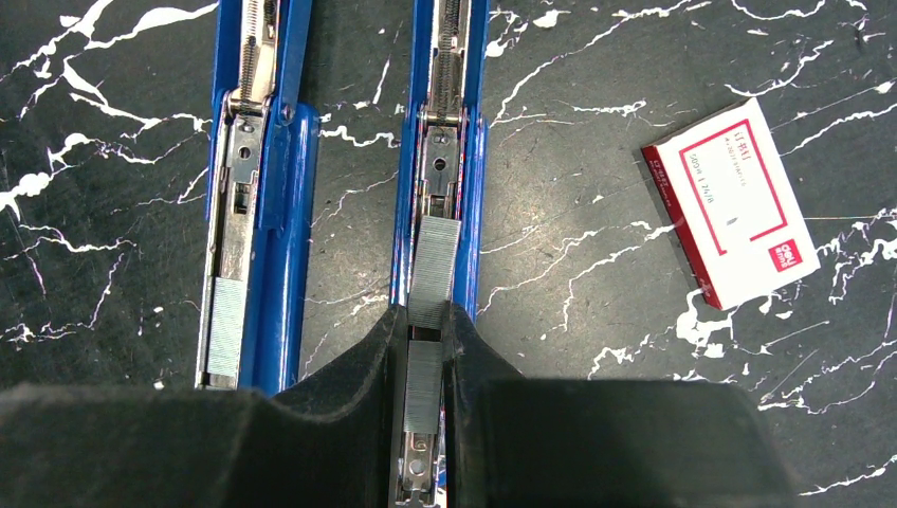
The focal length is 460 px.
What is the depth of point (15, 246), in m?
0.189
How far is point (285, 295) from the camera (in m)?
0.178
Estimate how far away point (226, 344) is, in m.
0.163
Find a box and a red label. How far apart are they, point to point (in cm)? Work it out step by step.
Box: at (714, 163), depth: about 16.4 cm
Red label: at (786, 256), depth: about 16.8 cm
Difference across the image: about 4.5 cm
Depth difference = 16.8 - 16.4 = 0.4 cm
Total distance = sqrt(difference across the image^2 + depth difference^2) = sqrt(4.5^2 + 0.4^2) = 4.5 cm
